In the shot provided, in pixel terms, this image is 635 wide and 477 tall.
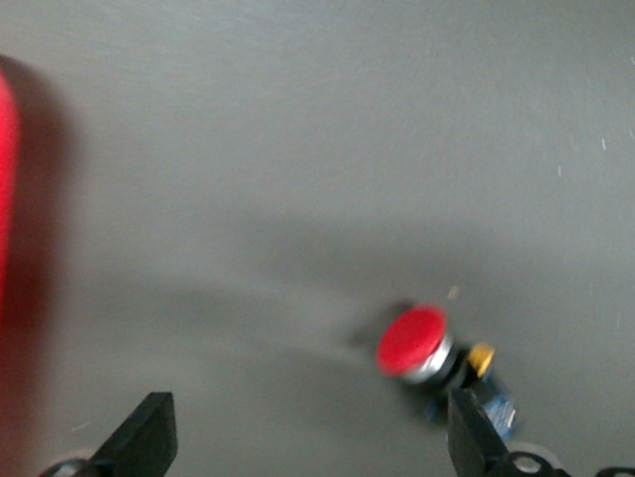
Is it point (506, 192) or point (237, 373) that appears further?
point (237, 373)

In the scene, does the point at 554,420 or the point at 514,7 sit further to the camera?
the point at 554,420

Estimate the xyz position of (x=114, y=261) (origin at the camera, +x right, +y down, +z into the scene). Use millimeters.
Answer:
(-100, 11, 235)

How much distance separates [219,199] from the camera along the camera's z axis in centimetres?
22.8

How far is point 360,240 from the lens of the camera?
0.765 ft

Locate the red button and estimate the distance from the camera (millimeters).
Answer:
[414,342], 215 millimeters

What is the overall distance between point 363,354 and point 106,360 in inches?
5.28

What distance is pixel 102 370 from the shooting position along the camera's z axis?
0.815 feet

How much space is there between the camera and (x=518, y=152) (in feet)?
0.733

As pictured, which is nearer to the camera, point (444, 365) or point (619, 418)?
point (444, 365)

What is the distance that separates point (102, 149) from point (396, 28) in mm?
146

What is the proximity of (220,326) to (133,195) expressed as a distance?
78 mm

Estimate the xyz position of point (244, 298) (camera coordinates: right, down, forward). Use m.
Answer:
(-0.037, 0.031, 0.240)

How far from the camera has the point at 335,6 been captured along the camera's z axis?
0.685 feet

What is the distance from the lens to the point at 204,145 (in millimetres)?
222

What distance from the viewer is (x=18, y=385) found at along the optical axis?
0.248 metres

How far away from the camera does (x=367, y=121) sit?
220 mm

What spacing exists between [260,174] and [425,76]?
3.54 inches
